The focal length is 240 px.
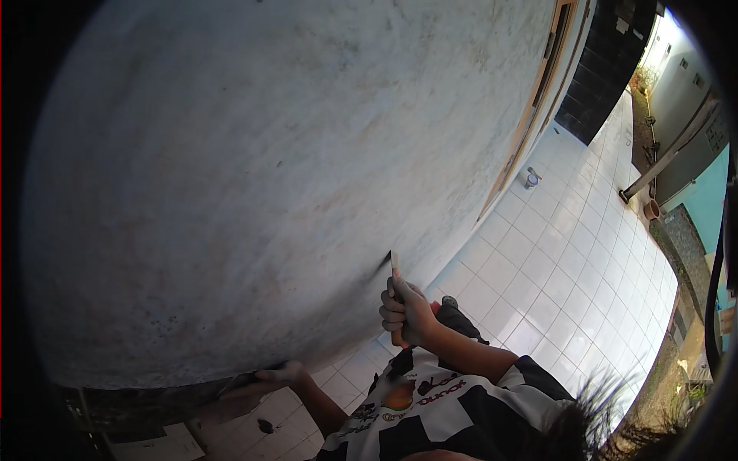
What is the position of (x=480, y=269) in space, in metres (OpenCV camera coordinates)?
(0.872, 0.299, 1.946)

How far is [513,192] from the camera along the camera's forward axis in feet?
6.705

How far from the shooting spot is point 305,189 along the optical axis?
0.149 m

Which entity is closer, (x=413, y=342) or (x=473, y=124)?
(x=473, y=124)

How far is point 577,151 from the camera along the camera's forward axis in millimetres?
2080

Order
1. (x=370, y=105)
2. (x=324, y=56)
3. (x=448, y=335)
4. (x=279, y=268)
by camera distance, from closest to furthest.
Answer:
(x=324, y=56) < (x=370, y=105) < (x=279, y=268) < (x=448, y=335)

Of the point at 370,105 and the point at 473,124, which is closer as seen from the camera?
the point at 370,105

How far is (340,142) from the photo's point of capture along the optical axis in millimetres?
143

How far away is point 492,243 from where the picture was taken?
6.456 feet

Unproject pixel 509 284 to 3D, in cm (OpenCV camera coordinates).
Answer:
(113.6, 43.4, 186.5)

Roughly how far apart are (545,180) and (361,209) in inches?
104.12

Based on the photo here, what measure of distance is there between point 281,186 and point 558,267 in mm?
2480

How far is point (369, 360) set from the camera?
191.6 centimetres

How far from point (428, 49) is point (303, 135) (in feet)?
0.376

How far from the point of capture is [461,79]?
193 mm

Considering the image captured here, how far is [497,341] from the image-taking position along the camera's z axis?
1.718m

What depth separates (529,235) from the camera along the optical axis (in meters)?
1.918

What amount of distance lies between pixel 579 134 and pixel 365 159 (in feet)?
11.676

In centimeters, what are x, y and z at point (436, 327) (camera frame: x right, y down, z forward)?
(9.2, 15.4, 37.0)

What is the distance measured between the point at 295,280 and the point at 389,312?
0.693 feet

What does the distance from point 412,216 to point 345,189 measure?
20.2 cm

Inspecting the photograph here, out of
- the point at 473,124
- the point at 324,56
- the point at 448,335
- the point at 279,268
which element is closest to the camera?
the point at 324,56
